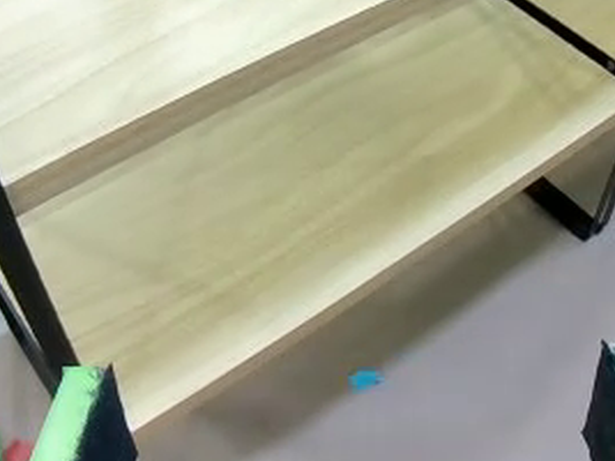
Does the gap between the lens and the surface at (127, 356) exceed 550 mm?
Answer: no
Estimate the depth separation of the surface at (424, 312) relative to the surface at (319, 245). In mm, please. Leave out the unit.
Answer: 156
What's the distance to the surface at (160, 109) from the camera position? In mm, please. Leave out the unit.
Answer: 254
